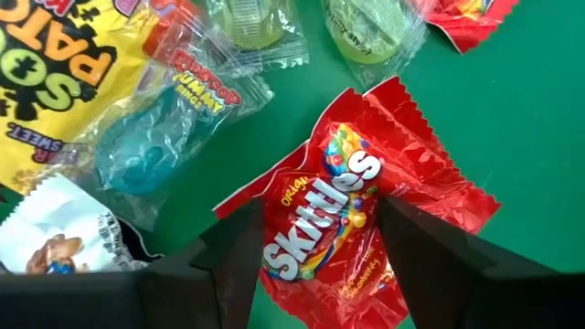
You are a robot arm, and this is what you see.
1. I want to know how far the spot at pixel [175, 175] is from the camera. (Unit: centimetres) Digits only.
10
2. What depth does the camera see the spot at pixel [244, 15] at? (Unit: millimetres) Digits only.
91
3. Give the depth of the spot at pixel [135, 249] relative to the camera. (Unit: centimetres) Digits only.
10
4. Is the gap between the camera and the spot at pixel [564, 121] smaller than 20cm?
Yep.
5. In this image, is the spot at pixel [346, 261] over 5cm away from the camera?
Yep.
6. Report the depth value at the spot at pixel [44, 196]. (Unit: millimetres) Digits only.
82
